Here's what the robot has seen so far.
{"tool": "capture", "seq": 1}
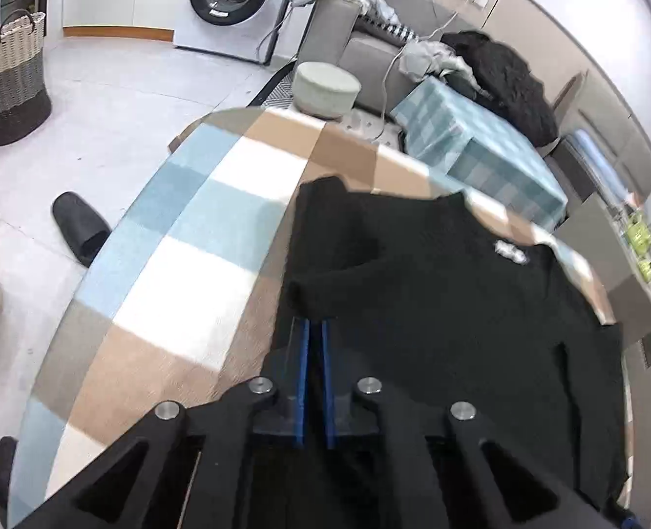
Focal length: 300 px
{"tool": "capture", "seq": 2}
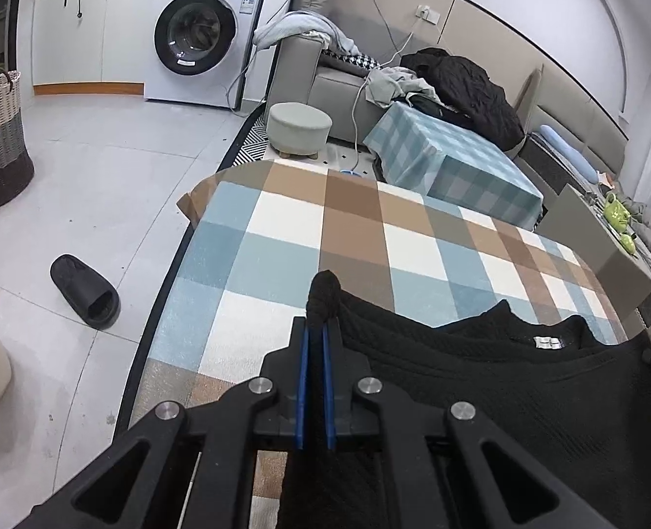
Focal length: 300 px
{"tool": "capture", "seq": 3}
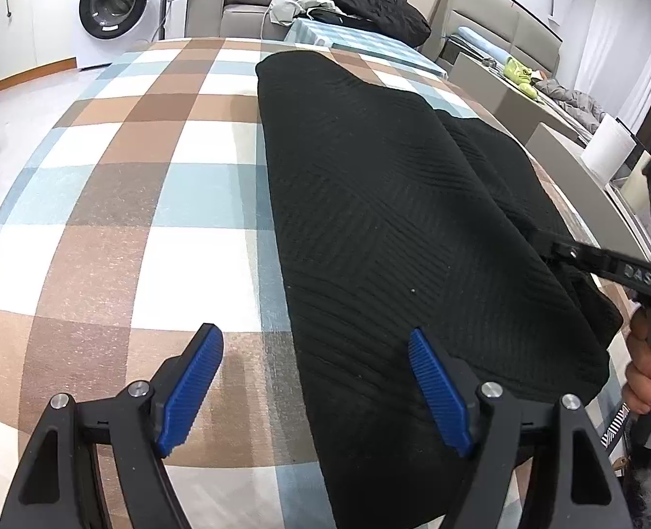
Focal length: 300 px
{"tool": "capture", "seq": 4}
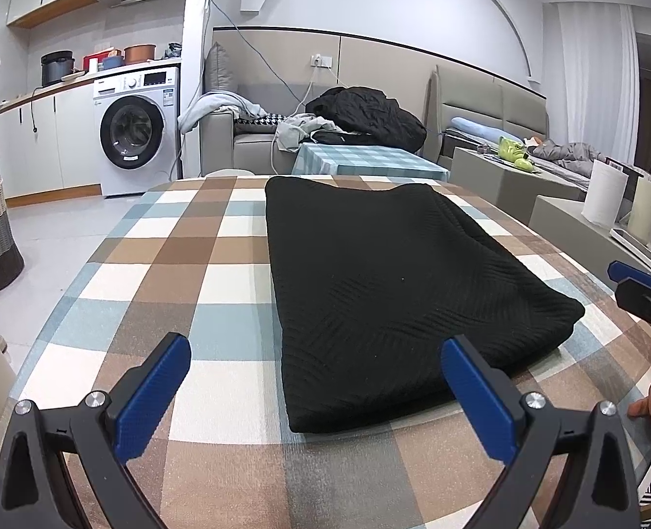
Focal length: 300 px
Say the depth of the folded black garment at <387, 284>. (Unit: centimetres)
It's about 24.6 centimetres away.
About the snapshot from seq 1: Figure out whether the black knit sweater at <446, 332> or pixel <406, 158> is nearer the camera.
The black knit sweater at <446, 332>.
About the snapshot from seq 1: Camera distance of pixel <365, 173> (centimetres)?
Approximately 27.7 centimetres.
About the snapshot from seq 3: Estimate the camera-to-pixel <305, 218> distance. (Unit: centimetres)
15.7 centimetres or so.
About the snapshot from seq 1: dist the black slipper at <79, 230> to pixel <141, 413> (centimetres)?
It comes to 66.4 centimetres.
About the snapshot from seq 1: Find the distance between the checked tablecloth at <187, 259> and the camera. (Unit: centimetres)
It's roughly 16.5 centimetres from the lens.
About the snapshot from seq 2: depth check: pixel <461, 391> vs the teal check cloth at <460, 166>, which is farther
Probably the teal check cloth at <460, 166>.
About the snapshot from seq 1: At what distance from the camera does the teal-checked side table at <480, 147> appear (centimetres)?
Maybe 79.5 centimetres.
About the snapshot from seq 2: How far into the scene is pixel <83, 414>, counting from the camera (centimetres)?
About 40.5 centimetres from the camera.
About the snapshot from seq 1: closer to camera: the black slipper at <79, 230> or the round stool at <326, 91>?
Looks like the black slipper.
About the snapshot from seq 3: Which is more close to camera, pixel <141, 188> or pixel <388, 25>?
Pixel <141, 188> is closer to the camera.
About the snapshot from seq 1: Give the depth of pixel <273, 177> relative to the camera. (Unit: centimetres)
I'd estimate 22.9 centimetres.
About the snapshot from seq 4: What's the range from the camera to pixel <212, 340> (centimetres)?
Pixel <212, 340> sits about 20.4 centimetres away.
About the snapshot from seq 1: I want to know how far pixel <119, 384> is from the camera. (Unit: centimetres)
Pixel <119, 384> sits about 11.4 centimetres away.
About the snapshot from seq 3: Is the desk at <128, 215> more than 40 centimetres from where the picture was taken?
No.
